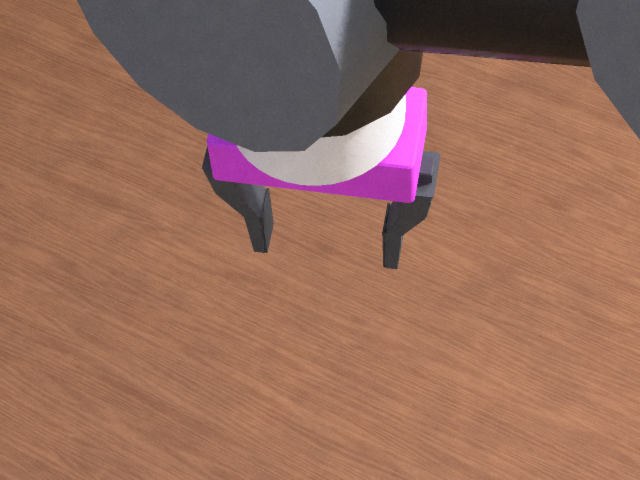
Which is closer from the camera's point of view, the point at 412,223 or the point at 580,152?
the point at 412,223

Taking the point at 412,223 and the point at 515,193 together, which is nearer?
the point at 412,223

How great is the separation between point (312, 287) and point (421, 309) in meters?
0.146

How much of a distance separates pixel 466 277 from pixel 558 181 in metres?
0.197

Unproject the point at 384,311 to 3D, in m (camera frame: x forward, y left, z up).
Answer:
(2.198, -0.080, -0.089)

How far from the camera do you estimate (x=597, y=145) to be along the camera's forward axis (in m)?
2.336

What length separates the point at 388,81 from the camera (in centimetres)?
59.8

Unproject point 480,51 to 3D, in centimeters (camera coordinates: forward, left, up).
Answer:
(53.0, -4.8, 5.7)

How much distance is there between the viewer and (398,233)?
0.717 m

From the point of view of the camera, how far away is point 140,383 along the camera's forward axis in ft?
7.136

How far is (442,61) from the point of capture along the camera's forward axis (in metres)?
2.484

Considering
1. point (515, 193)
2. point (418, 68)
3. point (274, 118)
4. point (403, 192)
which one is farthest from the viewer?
point (515, 193)

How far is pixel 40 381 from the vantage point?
219.9cm

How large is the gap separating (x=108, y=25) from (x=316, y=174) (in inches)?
4.21

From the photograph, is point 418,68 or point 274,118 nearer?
point 274,118

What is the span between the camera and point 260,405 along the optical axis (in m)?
2.128

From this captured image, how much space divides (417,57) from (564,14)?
12.2 centimetres

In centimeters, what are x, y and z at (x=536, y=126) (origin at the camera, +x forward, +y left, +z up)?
(237.5, -29.1, 15.3)

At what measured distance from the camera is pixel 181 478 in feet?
6.801

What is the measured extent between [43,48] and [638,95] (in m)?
2.203

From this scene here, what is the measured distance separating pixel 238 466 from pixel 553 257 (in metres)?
0.482

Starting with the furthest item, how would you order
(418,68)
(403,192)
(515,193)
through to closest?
(515,193) > (403,192) > (418,68)

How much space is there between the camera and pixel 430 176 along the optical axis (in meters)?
0.683
